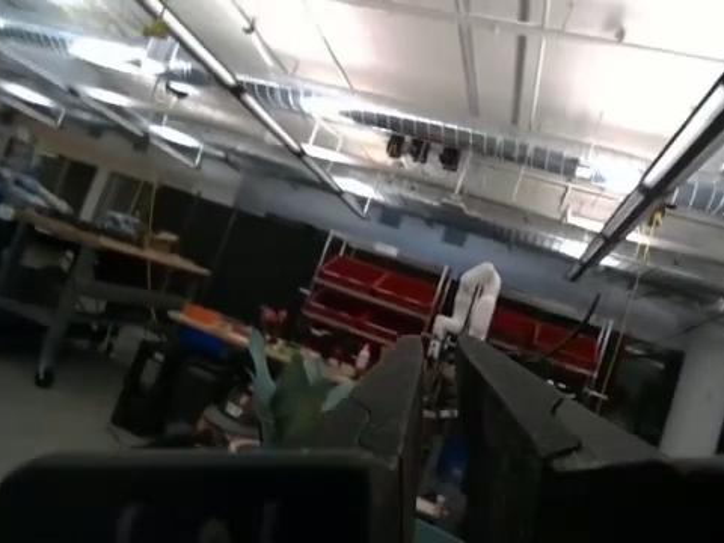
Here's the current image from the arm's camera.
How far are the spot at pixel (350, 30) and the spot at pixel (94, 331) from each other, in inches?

I'd say 115.1 in.

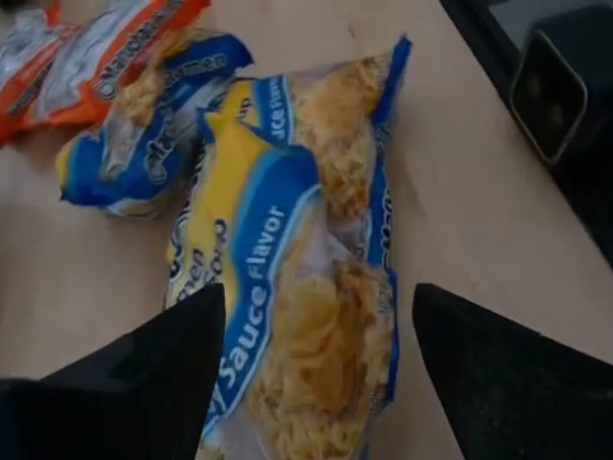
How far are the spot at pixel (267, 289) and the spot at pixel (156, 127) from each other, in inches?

I'd say 5.2 in.

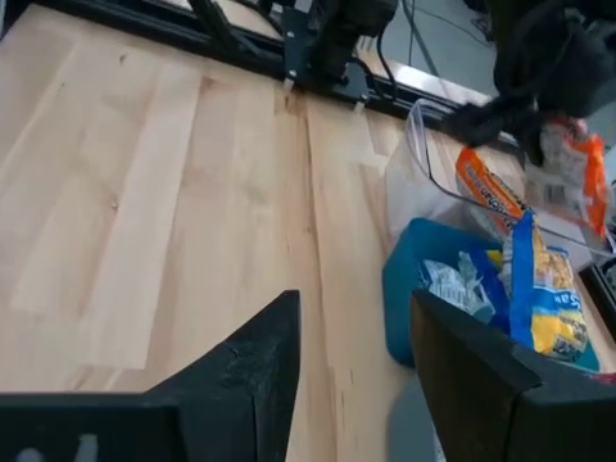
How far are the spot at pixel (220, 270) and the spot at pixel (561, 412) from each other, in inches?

I'd say 12.7 in.

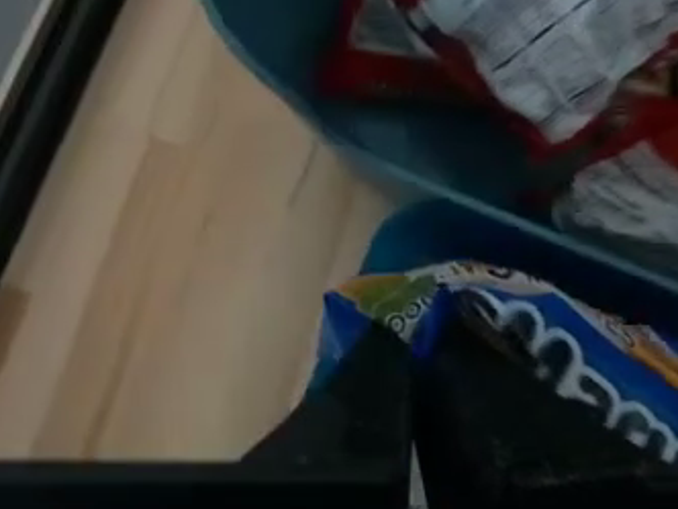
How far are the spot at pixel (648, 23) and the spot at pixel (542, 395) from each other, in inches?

I'd say 6.4 in.

